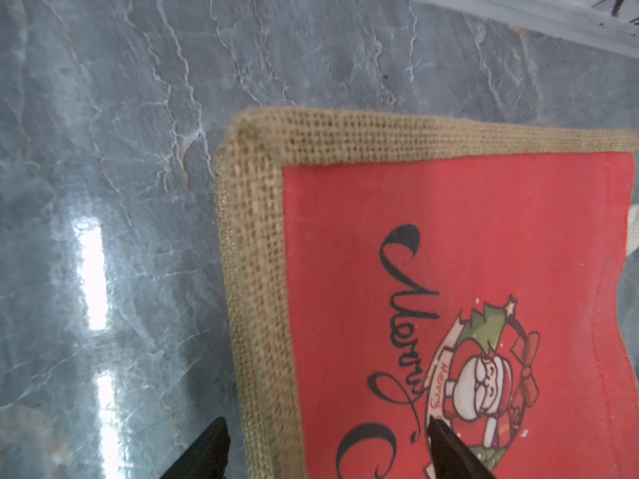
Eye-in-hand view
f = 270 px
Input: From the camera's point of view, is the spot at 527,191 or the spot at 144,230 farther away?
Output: spot at 527,191
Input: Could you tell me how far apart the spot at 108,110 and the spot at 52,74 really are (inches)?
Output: 0.6
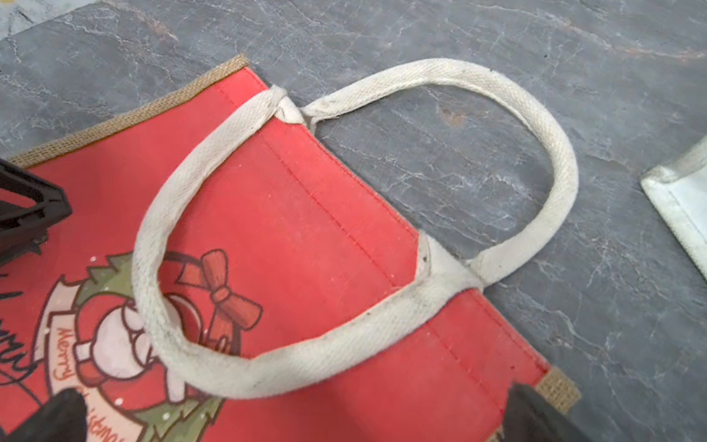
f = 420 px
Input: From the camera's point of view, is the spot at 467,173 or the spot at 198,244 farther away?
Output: spot at 467,173
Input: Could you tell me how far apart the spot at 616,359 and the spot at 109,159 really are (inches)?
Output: 11.4
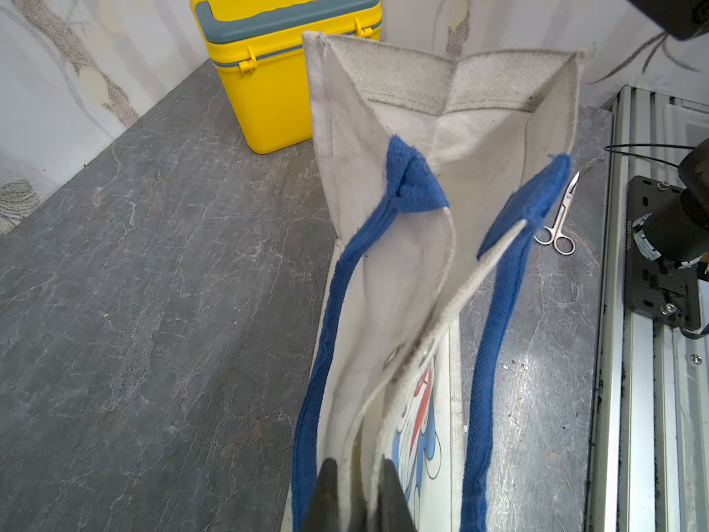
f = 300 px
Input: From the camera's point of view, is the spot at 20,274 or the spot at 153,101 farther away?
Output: spot at 153,101
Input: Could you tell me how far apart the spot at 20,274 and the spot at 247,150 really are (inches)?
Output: 10.7
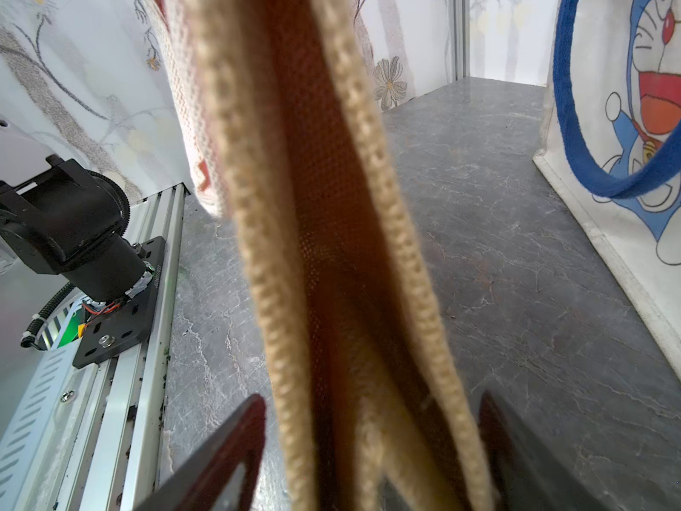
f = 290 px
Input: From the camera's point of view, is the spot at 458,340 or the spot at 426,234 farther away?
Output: spot at 426,234
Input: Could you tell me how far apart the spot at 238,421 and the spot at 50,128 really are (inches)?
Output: 28.5
